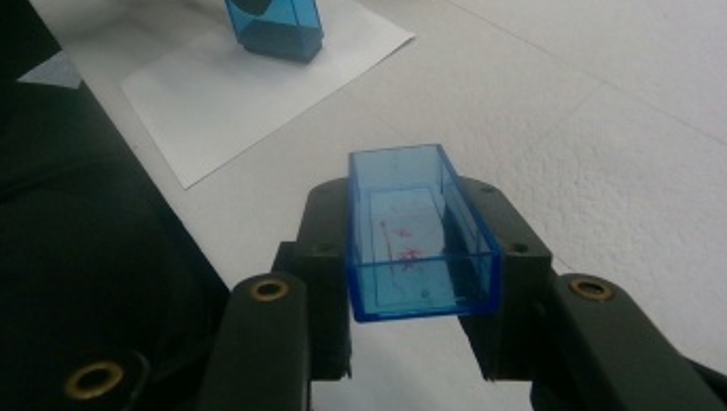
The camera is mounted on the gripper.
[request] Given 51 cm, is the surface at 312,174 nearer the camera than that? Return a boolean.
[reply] true
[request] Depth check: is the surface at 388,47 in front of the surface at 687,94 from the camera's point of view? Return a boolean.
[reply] false
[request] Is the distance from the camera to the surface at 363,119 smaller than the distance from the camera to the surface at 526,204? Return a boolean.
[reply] false
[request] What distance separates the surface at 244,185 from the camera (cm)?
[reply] The camera is 22.8 cm from the surface at 244,185.
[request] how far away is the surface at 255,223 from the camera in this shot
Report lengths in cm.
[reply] Estimated at 21.6 cm.
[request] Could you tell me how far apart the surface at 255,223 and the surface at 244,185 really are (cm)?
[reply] Somewhere around 2.4 cm.
